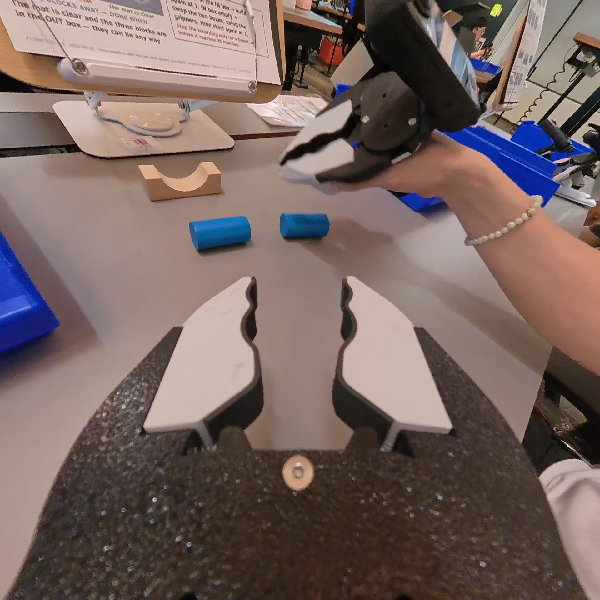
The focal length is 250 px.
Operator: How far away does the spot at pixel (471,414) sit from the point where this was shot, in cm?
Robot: It's roughly 6.3 cm from the lens.
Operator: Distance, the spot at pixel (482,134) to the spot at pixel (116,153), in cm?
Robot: 94.1 cm
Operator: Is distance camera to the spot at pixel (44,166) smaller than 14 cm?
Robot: no
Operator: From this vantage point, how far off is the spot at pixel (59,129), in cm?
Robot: 34.7 cm from the camera.
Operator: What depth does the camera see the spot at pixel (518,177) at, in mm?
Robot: The depth is 598 mm.
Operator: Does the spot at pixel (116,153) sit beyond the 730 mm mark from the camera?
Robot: no
